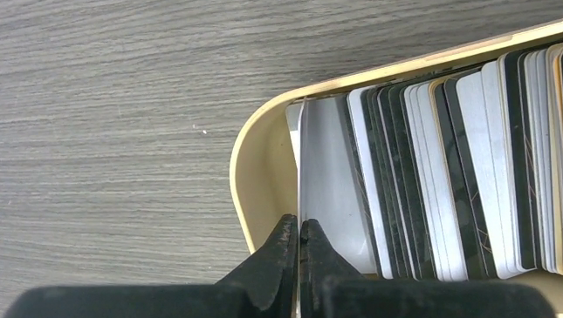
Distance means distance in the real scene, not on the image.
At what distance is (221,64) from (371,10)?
0.243 feet

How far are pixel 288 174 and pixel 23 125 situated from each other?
173mm

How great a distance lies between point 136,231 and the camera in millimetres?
236

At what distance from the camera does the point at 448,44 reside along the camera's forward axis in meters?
0.152

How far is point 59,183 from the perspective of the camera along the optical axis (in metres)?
0.245

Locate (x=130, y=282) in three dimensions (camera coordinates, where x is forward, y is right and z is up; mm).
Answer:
(250, -100, -82)

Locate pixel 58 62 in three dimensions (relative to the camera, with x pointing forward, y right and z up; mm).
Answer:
(217, -123, 53)

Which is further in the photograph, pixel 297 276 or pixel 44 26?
pixel 44 26

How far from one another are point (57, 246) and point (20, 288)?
6.6cm

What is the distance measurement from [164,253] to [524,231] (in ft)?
0.635

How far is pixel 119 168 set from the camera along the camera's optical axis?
225 millimetres

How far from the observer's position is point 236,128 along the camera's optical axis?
19.4 cm

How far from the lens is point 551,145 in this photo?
0.122m

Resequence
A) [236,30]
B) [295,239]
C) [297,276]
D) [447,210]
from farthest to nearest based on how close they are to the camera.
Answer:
[236,30]
[447,210]
[295,239]
[297,276]

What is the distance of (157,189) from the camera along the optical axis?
0.724 ft

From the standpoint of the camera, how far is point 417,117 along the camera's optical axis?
138 millimetres

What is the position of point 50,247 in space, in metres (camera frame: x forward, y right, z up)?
(0.266, -0.160, -0.062)

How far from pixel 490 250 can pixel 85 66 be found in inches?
8.58

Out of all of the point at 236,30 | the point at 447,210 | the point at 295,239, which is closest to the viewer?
the point at 295,239

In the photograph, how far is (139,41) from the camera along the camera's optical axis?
197 millimetres

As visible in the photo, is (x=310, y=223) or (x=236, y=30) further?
(x=236, y=30)
